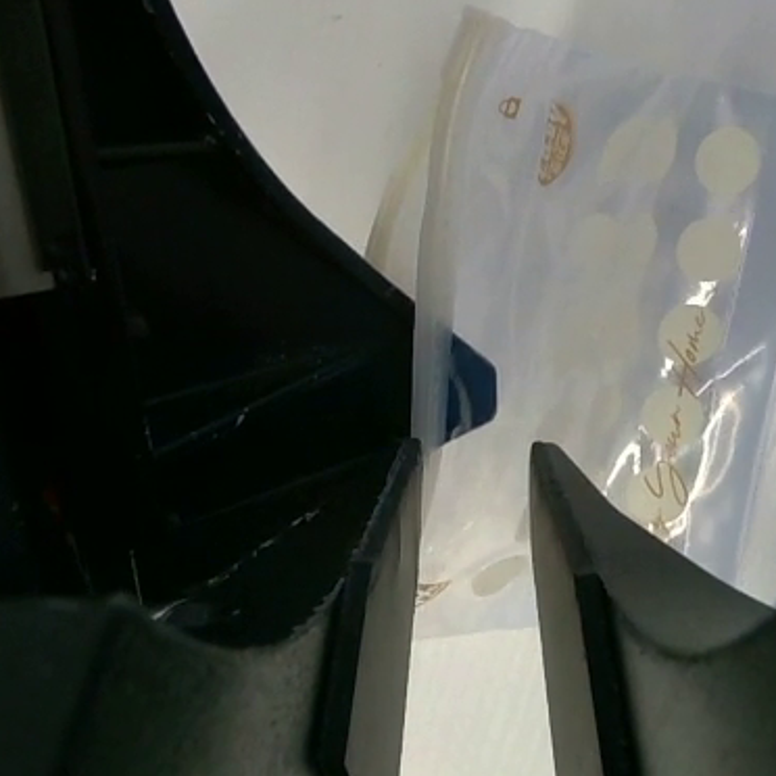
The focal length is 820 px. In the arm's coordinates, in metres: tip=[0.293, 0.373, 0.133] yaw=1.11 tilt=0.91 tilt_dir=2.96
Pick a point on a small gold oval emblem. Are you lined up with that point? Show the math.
Small gold oval emblem: at (553, 122)
Going straight down, the gripper lands at: (600, 412)
Offset right in the image: about -0.014 m
Offset up in the image: about 0.093 m
Image right, in the arm's axes = (cos(yaw), sin(yaw)) = (cos(1.11), sin(1.11)) = (0.445, 0.896)
Image up, in the arm's axes = (-sin(yaw), cos(yaw)) = (-0.896, 0.445)
Move = offset right * image right + offset up * image up = -0.014 * (0.445, 0.896) + 0.093 * (-0.896, 0.445) = (-0.090, 0.029) m
Target = tip + move = (0.293, 0.373) + (-0.090, 0.029) = (0.203, 0.402) m
Distance to move = sqrt((-0.090)^2 + 0.029^2) = 0.095 m
Lined up (within 0.02 m)? 0.095 >= 0.02, so no
